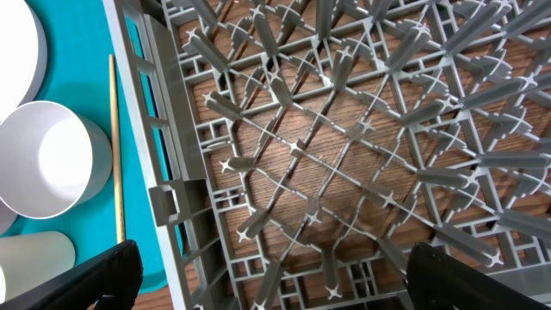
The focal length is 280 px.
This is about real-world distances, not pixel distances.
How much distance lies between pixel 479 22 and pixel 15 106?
0.47 meters

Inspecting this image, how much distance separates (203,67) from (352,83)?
0.521ft

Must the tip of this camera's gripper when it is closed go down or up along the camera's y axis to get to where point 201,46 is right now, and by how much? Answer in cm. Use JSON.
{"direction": "up", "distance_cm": 12.2}

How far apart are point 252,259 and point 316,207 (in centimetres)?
11.8

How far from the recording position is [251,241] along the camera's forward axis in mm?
291

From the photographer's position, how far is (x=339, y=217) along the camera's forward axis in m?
0.28

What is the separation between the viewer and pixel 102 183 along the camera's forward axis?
0.995ft

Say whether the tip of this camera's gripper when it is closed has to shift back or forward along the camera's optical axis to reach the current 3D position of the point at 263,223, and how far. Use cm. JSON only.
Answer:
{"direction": "forward", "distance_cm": 14.8}

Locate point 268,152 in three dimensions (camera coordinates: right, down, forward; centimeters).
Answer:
(-0.5, -0.1, 29.5)

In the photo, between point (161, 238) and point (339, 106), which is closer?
point (161, 238)

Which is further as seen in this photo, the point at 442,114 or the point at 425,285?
the point at 442,114

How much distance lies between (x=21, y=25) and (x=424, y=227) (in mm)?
510

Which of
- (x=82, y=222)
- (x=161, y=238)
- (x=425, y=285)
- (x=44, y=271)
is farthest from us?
(x=82, y=222)

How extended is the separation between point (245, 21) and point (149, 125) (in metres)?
0.14

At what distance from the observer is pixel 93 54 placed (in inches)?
12.95

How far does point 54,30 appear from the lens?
0.34 meters

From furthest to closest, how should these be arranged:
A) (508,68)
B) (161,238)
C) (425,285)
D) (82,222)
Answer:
(82,222) → (508,68) → (161,238) → (425,285)

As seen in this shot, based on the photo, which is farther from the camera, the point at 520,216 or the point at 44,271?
the point at 44,271

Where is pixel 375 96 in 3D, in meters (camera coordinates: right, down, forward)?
(0.092, -0.051, 0.250)

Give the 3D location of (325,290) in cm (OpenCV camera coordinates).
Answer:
(5.3, 13.8, 28.1)

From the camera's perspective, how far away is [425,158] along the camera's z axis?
0.26 meters

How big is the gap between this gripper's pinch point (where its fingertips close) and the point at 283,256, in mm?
190

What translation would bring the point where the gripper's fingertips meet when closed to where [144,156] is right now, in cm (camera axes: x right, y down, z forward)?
(-9.6, -3.3, 11.3)

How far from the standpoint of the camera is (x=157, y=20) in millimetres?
299

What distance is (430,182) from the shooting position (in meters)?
0.23

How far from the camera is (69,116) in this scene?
0.31m

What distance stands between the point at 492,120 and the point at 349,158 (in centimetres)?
13.0
